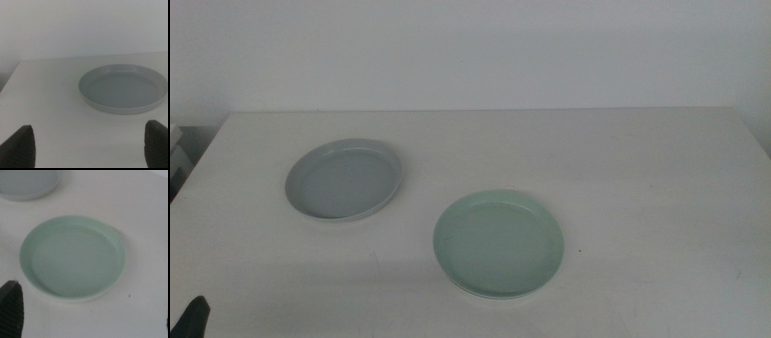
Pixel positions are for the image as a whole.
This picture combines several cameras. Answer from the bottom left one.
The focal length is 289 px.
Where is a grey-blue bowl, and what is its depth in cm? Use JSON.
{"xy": [22, 174], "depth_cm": 70.8}
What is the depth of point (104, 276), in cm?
49.4
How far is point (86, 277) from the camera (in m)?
0.491
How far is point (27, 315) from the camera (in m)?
0.446
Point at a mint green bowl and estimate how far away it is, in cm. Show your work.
Pixel: (72, 256)
Opposite edges: (20, 257), (124, 257)
Apparent span = 124 - 20 = 104 px
Real span ≈ 18.5 cm
Distance from the camera = focal length · real span / apparent span = 289 · 18.5 / 104 = 51.4 cm
